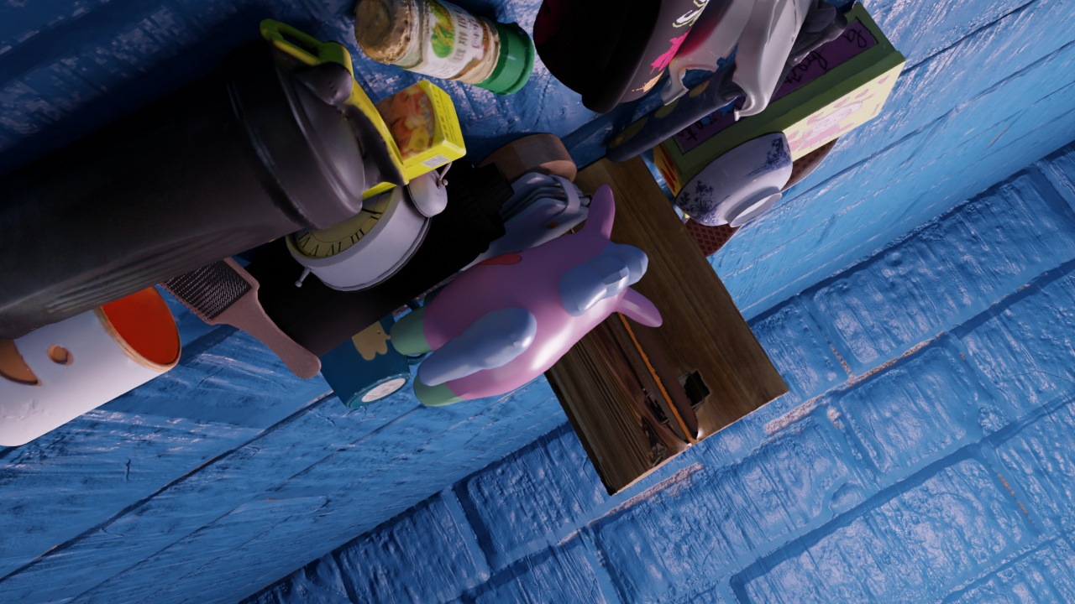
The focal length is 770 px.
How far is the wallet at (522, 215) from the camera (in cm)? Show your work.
Edge pixels: (464, 268), (586, 215)
Real size parallel to the image plane ≈ 11.3 cm
Size in pixels = sqrt((586 - 464)^2 + (268 - 215)^2) = 133 px
Distance from the camera = focal length * real size / size in pixels = 770 * 11.3 / 133 = 65.4 cm
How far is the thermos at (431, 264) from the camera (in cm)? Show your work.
Edge pixels: (259, 304), (511, 193)
Real size parallel to the image plane ≈ 20.1 cm
Size in pixels = sqrt((511 - 259)^2 + (304 - 193)^2) = 275 px
Distance from the camera = focal length * real size / size in pixels = 770 * 20.1 / 275 = 56.3 cm
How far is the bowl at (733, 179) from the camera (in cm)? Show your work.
Edge pixels: (680, 209), (786, 139)
Real size parallel to the image plane ≈ 11.5 cm
Size in pixels = sqrt((786 - 680)^2 + (209 - 139)^2) = 127 px
Distance from the camera = focal length * real size / size in pixels = 770 * 11.5 / 127 = 69.7 cm
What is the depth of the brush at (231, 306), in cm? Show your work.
Edge pixels: (195, 271), (317, 373)
Real size parallel to the image plane ≈ 10.7 cm
Size in pixels = sqrt((317 - 195)^2 + (373 - 271)^2) = 159 px
Distance from the camera = focal length * real size / size in pixels = 770 * 10.7 / 159 = 51.8 cm
